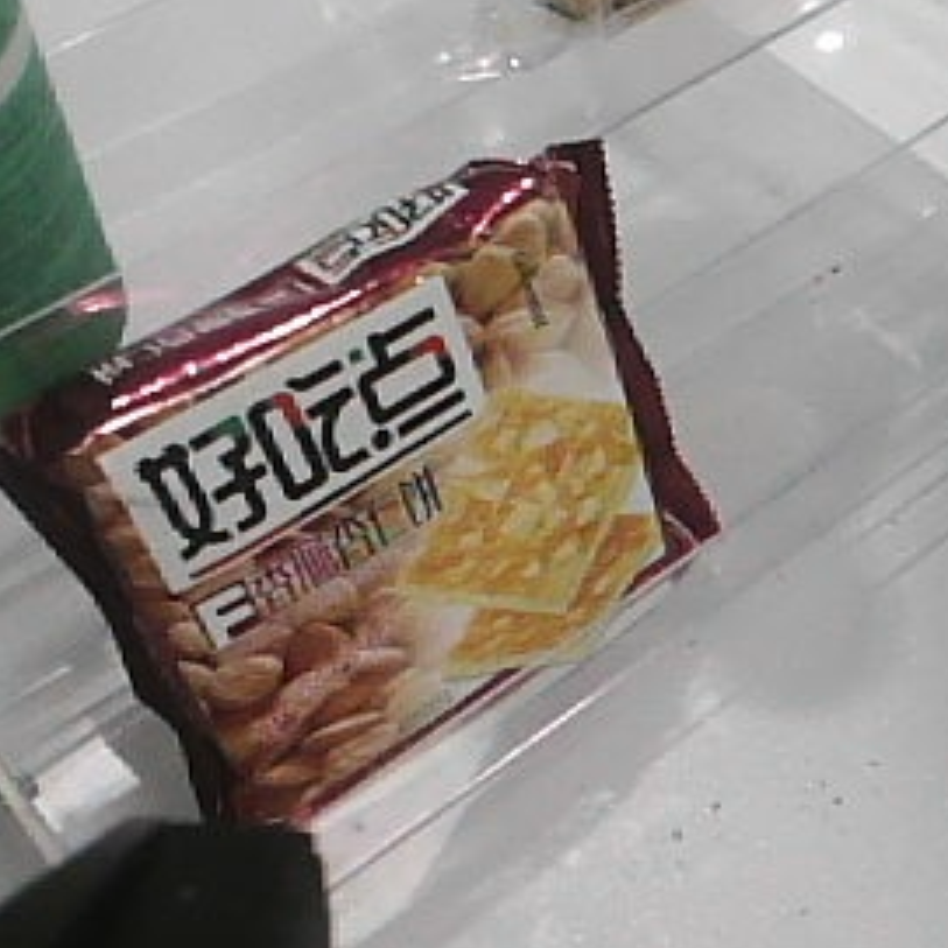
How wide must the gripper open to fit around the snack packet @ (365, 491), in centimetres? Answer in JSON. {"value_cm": 13.4}
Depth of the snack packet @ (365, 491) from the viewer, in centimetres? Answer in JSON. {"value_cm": 36.8}
